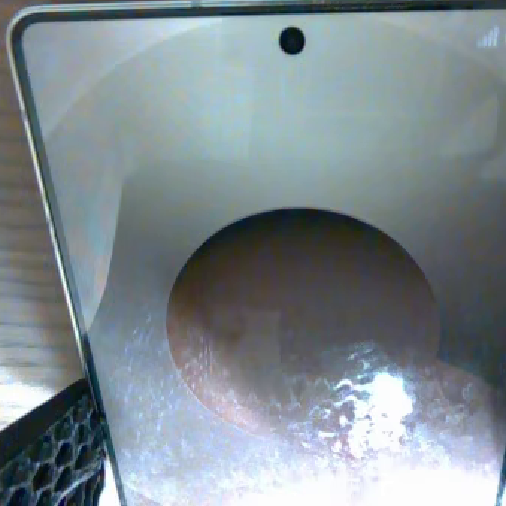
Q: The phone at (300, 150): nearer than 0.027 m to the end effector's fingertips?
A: No.
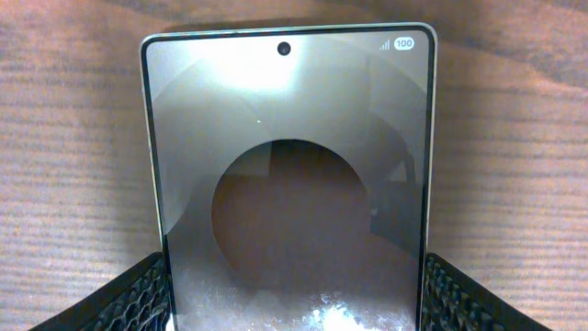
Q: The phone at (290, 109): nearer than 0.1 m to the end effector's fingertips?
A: Yes.
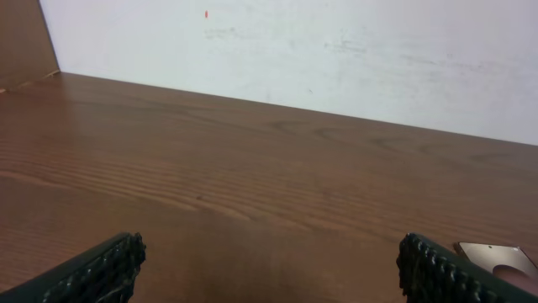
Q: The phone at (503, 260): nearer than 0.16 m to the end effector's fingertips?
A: No.
